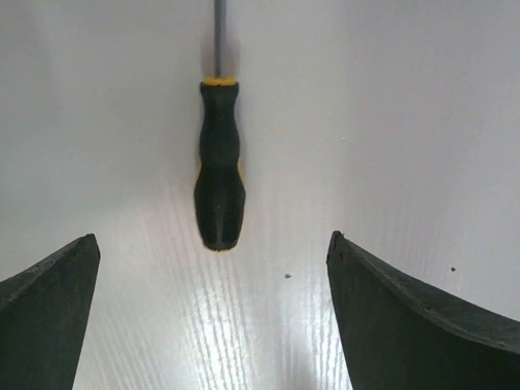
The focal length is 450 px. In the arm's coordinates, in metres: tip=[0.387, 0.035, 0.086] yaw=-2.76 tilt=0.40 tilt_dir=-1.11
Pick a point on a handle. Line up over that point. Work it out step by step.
Handle: at (220, 174)
Where the gripper would land: (217, 170)
Error right in the picture ~ 0.001 m
Error up in the picture ~ -0.002 m
Picture right, in the arm's axes = (cos(yaw), sin(yaw)) = (cos(-2.76), sin(-2.76)) = (-0.928, -0.372)
Picture up, in the arm's axes = (-sin(yaw), cos(yaw)) = (0.372, -0.928)
Move = error right * picture right + error up * picture up = 0.001 * (-0.928, -0.372) + (-0.002) * (0.372, -0.928) = (-0.002, 0.001) m
Goal = tip + move = (0.387, 0.035) + (-0.002, 0.001) = (0.385, 0.036) m
Length of the move = sqrt((-0.002)**2 + 0.001**2) = 0.002 m
Already lined up (within 0.02 m)? 0.002 < 0.02, so yes
